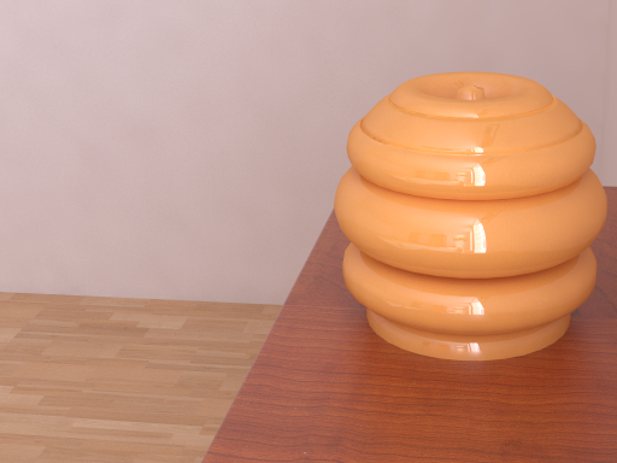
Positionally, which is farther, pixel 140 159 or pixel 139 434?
pixel 140 159

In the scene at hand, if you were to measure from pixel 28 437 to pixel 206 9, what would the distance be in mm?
981

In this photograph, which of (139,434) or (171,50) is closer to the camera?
(139,434)

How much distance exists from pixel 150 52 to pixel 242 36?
0.22 meters

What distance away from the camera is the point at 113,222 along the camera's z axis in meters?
2.61

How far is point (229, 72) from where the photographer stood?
2414mm

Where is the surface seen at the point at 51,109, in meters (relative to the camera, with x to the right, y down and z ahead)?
(-0.60, -0.29, 2.53)

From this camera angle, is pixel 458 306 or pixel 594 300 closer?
pixel 458 306

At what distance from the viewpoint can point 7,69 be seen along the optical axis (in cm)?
252

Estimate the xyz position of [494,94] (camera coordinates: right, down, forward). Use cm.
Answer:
(18, -13, 104)

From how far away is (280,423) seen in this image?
0.90 meters

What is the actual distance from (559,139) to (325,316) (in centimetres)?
31

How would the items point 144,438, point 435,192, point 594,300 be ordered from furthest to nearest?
point 144,438, point 594,300, point 435,192

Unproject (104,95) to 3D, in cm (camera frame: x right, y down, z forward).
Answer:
(-47, -32, 250)

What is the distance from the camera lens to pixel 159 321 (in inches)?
100

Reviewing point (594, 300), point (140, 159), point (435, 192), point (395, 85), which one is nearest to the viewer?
point (435, 192)

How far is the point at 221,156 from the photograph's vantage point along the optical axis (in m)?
2.49

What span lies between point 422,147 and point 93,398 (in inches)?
57.1

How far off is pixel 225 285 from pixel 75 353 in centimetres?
40

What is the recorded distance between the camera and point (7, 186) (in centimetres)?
263

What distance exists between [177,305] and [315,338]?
5.28 ft

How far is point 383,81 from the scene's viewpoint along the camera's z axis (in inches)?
92.6

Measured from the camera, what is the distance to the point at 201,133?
248cm
